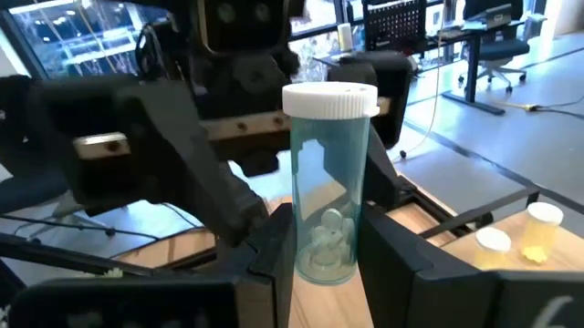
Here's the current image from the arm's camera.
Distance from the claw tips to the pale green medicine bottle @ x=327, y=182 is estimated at 1 in.
